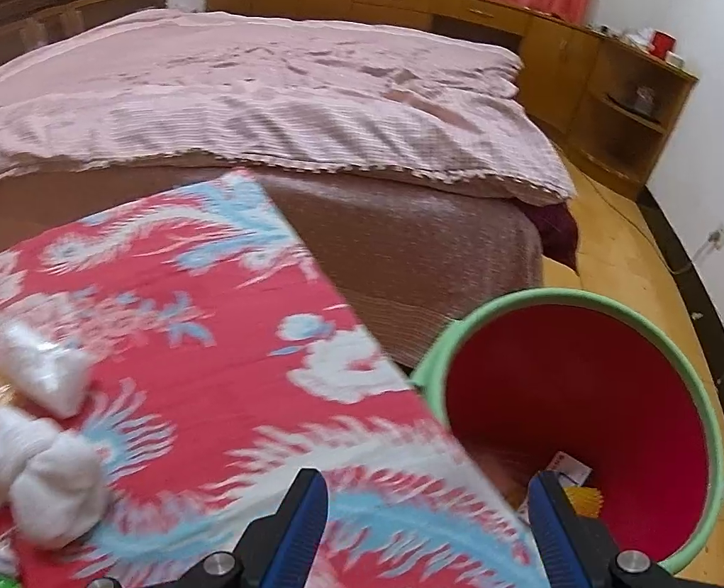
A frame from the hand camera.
Give me the range from the camera to the surface at x=298, y=91.
29.7 inches
Camera distance of the surface at x=98, y=203?
28.4 inches
Tell which is farther away: the surface at x=525, y=45 or the surface at x=628, y=565.
The surface at x=525, y=45
At what distance from the camera does the surface at x=254, y=103 appear?
28.0 inches
How far away does the surface at x=453, y=184 sit from the point where this was shot?
24.4 inches
Kindly provide the distance between the surface at x=525, y=45 and the surface at x=628, y=565.
115.9 inches
how far away is the surface at x=298, y=91 from the surface at x=98, y=203
16.9 inches
Say the depth of the surface at x=212, y=36.
58.4 inches
